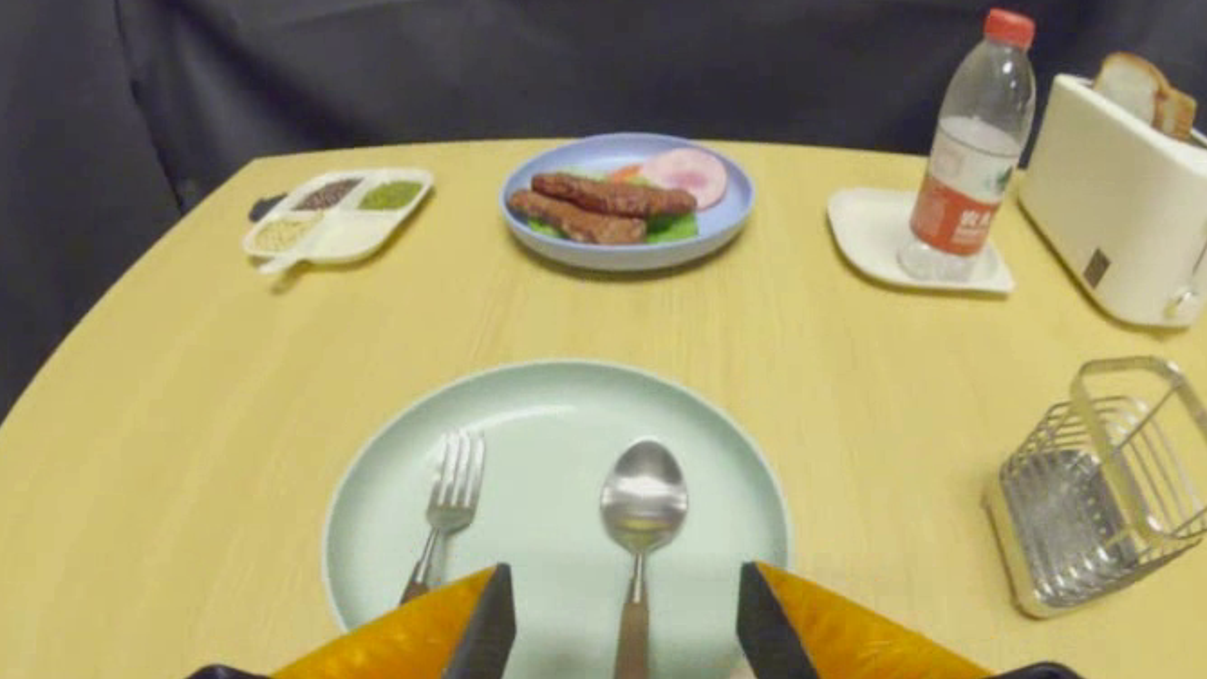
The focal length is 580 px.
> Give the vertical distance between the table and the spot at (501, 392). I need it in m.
0.019 m
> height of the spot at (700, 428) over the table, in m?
0.020 m
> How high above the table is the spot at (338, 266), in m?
0.000 m
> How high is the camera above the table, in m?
0.252 m
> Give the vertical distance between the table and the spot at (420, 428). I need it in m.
0.021 m
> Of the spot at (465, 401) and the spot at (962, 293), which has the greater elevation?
the spot at (465, 401)
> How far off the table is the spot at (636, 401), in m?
0.017 m
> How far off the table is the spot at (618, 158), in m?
0.017 m
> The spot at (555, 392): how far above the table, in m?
0.015 m
